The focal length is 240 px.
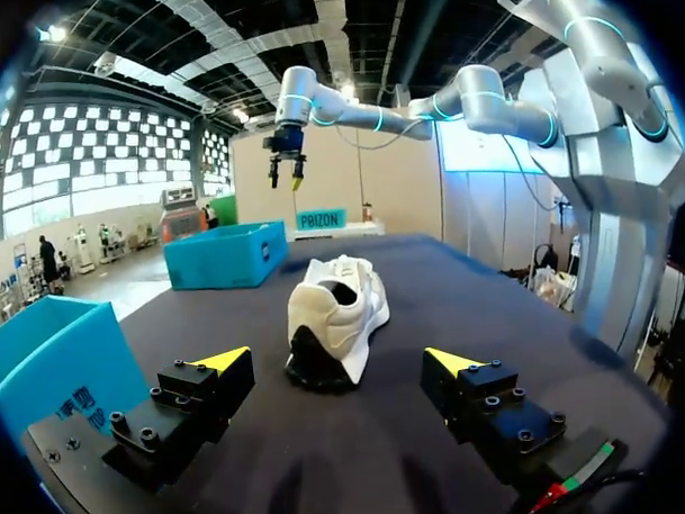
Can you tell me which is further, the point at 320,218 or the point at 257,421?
the point at 320,218

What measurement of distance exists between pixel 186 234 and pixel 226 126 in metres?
6.120

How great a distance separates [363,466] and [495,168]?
2.138 metres

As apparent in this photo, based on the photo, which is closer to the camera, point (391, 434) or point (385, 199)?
point (391, 434)

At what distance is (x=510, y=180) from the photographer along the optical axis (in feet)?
6.694

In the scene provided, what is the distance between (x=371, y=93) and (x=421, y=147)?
18.203 feet

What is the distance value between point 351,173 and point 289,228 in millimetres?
958

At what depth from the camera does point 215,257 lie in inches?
21.78

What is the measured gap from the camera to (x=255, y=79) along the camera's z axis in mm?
4870

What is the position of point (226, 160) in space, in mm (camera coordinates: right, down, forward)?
(-4060, -3433, 7180)

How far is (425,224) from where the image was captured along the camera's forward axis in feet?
7.508

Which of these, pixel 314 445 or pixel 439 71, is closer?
pixel 314 445

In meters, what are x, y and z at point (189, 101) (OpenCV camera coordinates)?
(-5.035, -5.206, 5.403)

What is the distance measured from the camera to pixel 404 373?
0.254 m

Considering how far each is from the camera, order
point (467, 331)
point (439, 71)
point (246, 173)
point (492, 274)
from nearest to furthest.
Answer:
point (467, 331) → point (492, 274) → point (246, 173) → point (439, 71)

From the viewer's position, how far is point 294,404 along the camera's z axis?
0.217 metres

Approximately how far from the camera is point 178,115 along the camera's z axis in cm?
550.1

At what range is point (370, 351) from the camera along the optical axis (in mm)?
306

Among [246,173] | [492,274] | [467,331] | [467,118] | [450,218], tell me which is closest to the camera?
[467,331]

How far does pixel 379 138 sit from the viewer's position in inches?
85.52

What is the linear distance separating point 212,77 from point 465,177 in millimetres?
7024

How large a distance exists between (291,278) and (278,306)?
0.576 feet

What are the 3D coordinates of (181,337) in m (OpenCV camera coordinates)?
(-0.288, 0.144, 0.338)
